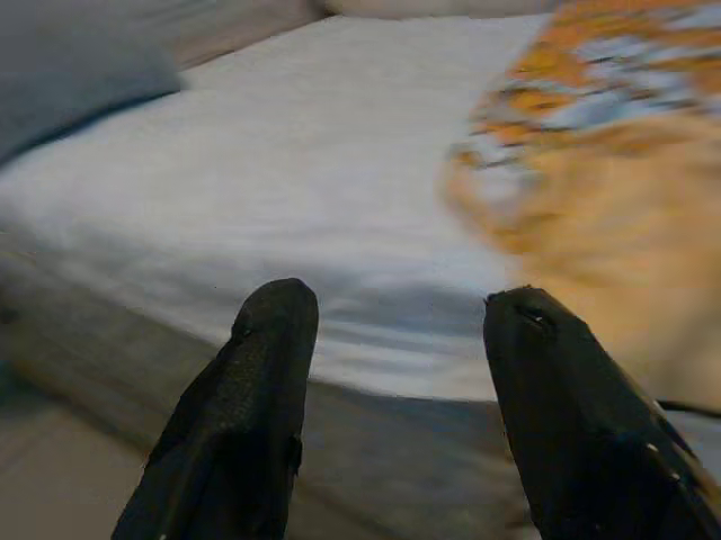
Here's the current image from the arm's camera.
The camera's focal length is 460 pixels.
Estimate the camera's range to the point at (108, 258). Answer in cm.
55.6
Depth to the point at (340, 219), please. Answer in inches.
19.0
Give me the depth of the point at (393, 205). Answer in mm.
492
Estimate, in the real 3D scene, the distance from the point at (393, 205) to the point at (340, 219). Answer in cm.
5.9
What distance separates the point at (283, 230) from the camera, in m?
0.483
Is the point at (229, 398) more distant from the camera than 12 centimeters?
No.
